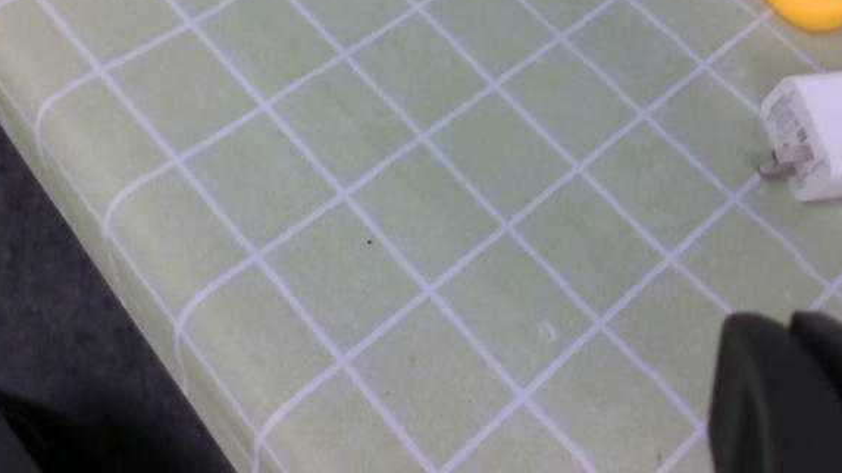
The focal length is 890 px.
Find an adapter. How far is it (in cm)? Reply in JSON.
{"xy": [833, 124], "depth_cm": 34.8}
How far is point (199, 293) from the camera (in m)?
0.312
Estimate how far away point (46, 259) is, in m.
1.138
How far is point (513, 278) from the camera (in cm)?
33.0
